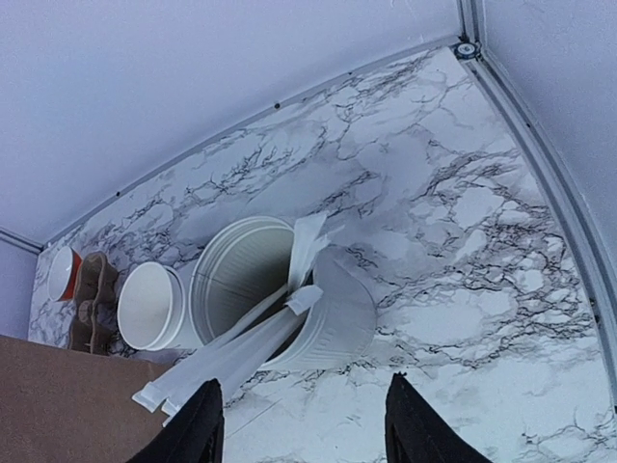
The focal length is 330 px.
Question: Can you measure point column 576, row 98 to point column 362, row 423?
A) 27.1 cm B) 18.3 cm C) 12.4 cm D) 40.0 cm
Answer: D

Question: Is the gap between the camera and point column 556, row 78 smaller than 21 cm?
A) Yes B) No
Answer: B

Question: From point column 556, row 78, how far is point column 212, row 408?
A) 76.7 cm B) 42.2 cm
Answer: B

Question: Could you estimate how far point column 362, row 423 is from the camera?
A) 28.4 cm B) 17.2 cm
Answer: A

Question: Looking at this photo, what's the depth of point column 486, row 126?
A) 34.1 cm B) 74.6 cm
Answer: A

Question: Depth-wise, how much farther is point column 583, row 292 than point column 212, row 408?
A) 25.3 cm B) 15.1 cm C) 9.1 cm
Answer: B

